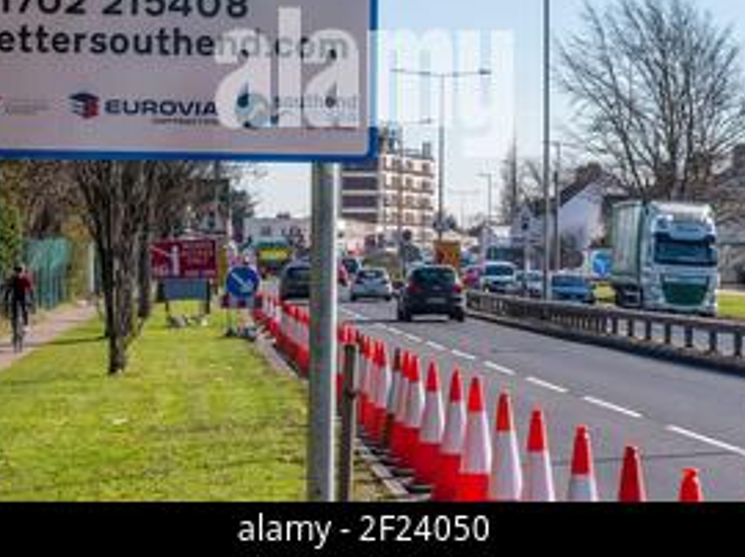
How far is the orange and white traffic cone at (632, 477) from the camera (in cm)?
825.8
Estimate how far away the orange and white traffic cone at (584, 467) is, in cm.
905.5
